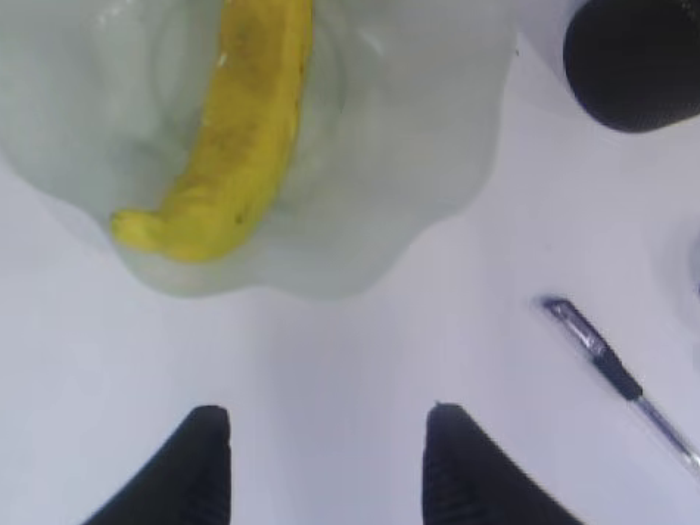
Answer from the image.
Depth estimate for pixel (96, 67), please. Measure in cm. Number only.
31.5
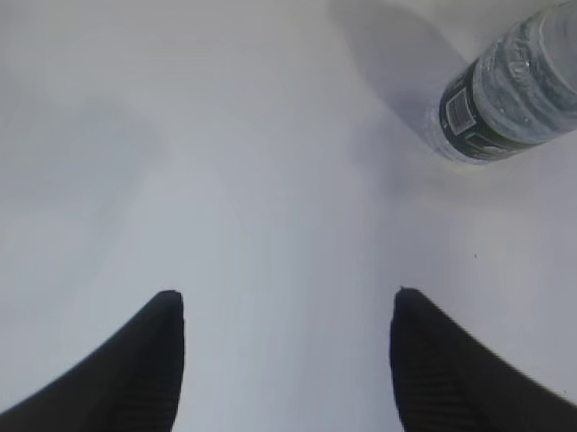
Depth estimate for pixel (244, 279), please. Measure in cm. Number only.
32.9
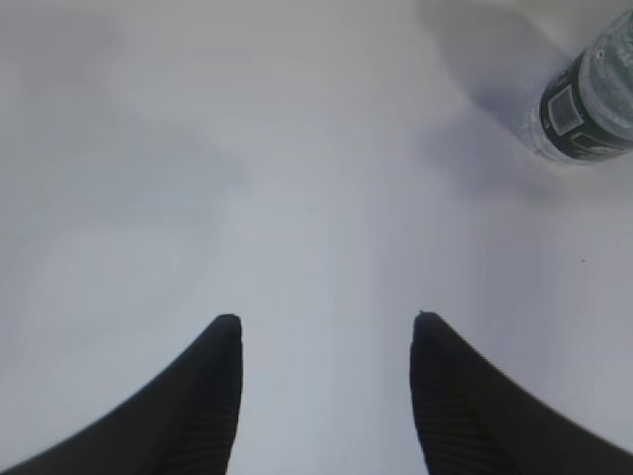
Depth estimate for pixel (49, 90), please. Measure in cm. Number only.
34.4
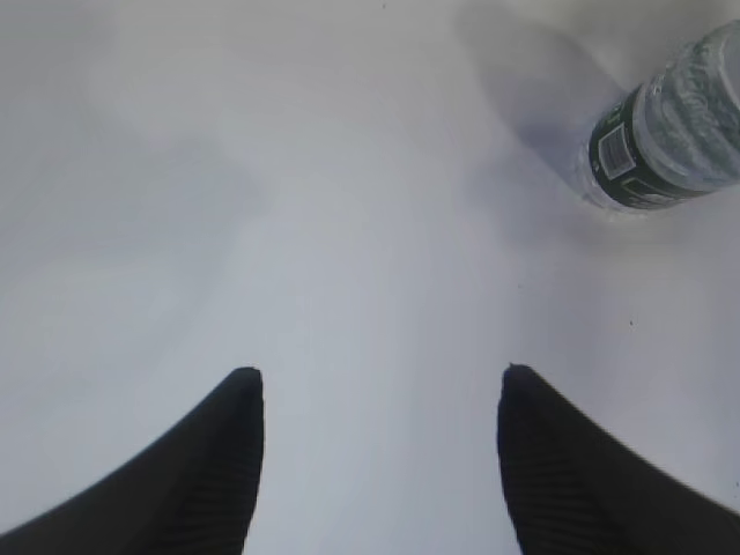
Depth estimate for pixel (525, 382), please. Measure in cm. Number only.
10.9
